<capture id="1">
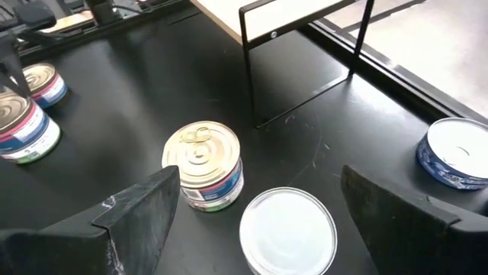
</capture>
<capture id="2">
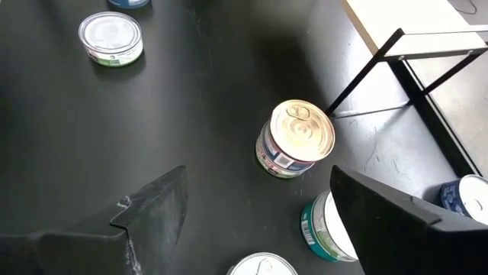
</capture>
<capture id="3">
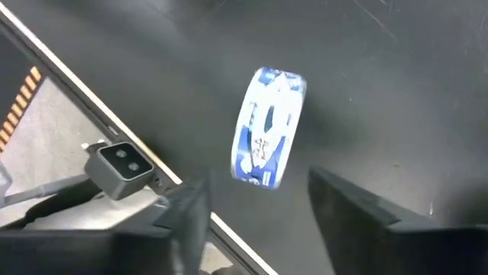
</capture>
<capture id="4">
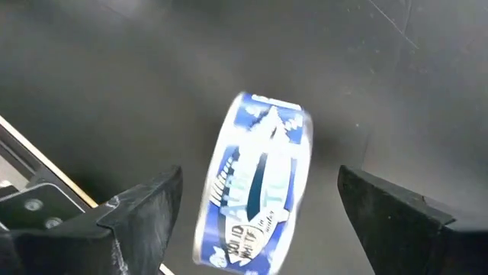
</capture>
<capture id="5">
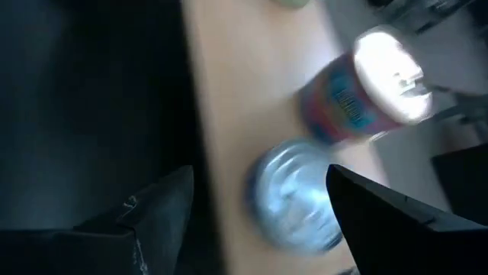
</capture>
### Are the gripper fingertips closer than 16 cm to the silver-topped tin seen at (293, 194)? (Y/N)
Y

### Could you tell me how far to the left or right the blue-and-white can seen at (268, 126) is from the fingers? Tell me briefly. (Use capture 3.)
I'd say 0.4 cm to the right.

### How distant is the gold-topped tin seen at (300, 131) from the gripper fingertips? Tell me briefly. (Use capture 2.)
approx 21.1 cm

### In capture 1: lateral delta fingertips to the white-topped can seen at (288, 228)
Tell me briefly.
About 3.0 cm to the right.

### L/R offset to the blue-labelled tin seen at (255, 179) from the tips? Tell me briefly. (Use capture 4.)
0.6 cm to the left, more or less.

